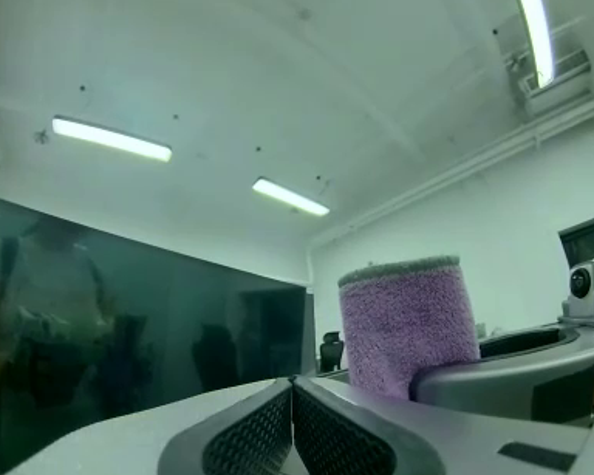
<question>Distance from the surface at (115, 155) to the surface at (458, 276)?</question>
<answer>3.60 m.</answer>
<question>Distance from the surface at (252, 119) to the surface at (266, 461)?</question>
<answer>2.98 m.</answer>
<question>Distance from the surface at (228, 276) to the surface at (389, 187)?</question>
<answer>3.97 m.</answer>
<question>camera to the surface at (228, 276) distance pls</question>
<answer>0.29 m.</answer>
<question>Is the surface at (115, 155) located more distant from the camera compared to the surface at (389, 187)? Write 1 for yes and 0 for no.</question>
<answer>0</answer>
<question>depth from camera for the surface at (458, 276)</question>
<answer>0.10 m.</answer>
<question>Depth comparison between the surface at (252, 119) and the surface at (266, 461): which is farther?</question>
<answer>The surface at (252, 119).</answer>
